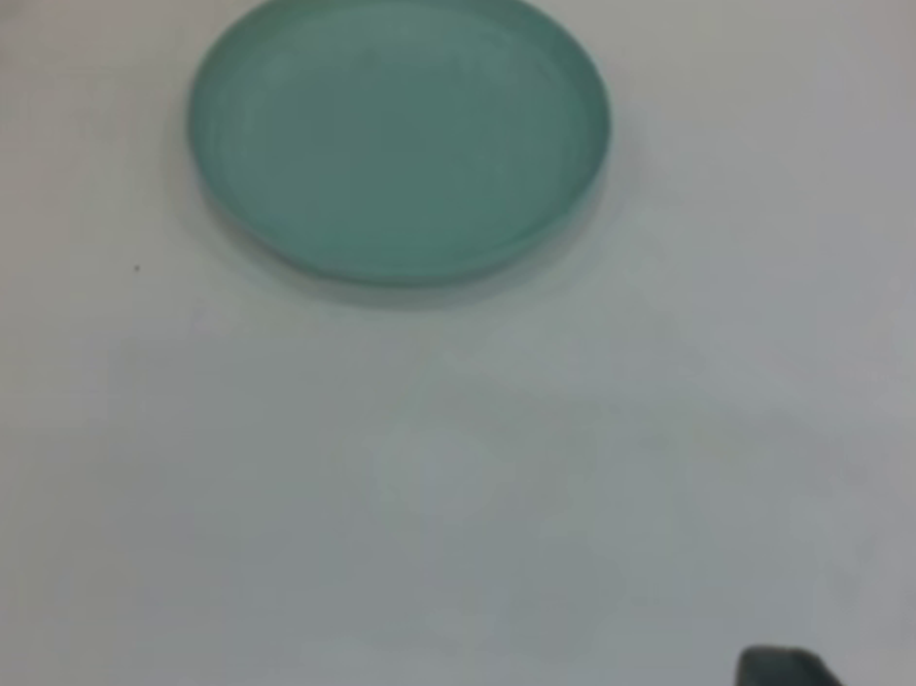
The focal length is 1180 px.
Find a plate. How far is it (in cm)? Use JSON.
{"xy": [397, 129], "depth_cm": 58.4}
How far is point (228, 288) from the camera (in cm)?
54.1
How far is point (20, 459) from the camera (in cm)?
49.4
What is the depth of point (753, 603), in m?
0.470
